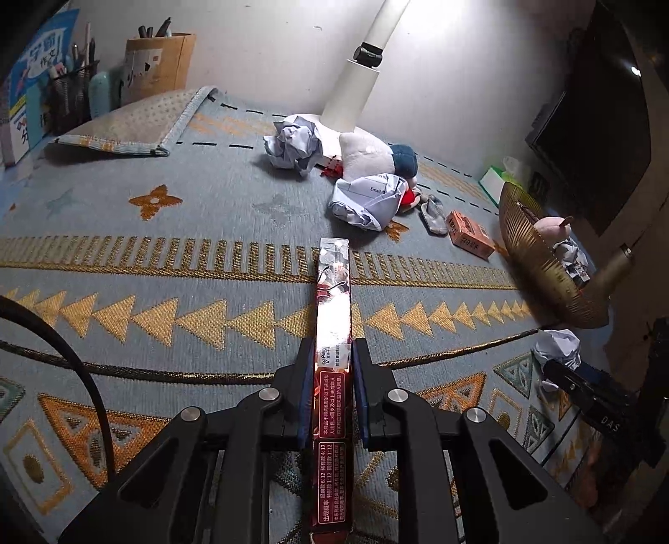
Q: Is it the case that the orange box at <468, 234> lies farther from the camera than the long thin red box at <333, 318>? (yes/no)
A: Yes
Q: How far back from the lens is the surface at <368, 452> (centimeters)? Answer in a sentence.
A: The camera is separated from the surface at <368, 452> by 10.6 centimeters.
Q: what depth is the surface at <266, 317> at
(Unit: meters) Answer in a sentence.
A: The range from the camera to the surface at <266, 317> is 0.134 meters.
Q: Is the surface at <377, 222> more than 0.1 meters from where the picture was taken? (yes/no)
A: Yes
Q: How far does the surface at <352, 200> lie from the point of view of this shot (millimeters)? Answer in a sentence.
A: From the viewpoint of this photo, the surface at <352, 200> is 205 millimeters away.
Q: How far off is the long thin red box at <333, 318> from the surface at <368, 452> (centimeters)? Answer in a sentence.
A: The vector from the surface at <368, 452> to the long thin red box at <333, 318> has a length of 7.2 centimeters.
